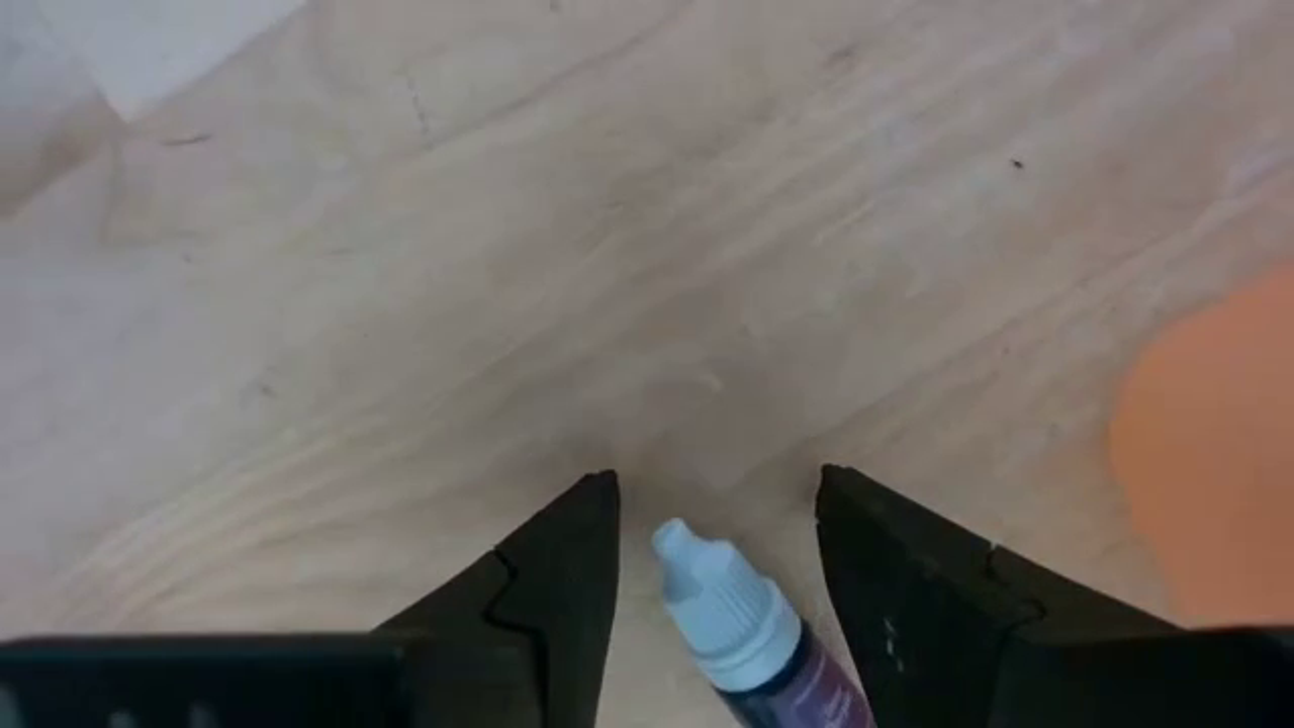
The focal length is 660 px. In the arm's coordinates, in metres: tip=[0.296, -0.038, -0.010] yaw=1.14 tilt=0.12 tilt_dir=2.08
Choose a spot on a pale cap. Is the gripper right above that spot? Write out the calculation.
Pale cap: at (706, 583)
Going straight down, the gripper lands at: (710, 477)
Offset right in the picture ≈ -0.003 m
Offset up in the picture ≈ -0.011 m
Picture right, in the arm's axes = (cos(yaw), sin(yaw)) = (cos(1.14), sin(1.14)) = (0.418, 0.909)
Picture up, in the arm's axes = (-sin(yaw), cos(yaw)) = (-0.909, 0.418)
Move = offset right · picture right + offset up · picture up = -0.003 · (0.418, 0.909) + (-0.011) · (-0.909, 0.418) = (0.009, -0.007) m
New position = tip + move = (0.296, -0.038) + (0.009, -0.007) = (0.305, -0.045) m
Distance to move = √(0.009² + (-0.007)²) = 0.011 m
Lined up (within 0.02 m)? 0.011 < 0.02, so yes
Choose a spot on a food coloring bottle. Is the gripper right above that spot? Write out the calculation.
Food coloring bottle: at (753, 646)
Going straight down, the gripper lands at: (710, 477)
Offset right in the picture ≈ 0.003 m
Offset up in the picture ≈ -0.019 m
Picture right, in the arm's axes = (cos(yaw), sin(yaw)) = (cos(1.14), sin(1.14)) = (0.418, 0.909)
Picture up, in the arm's axes = (-sin(yaw), cos(yaw)) = (-0.909, 0.418)
Move = offset right · picture right + offset up · picture up = 0.003 · (0.418, 0.909) + (-0.019) · (-0.909, 0.418) = (0.019, -0.005) m
New position = tip + move = (0.296, -0.038) + (0.019, -0.005) = (0.315, -0.043) m
Distance to move = √(0.019² + (-0.005)²) = 0.01965 m
Lined up (within 0.02 m)? 0.01965 < 0.02, so yes
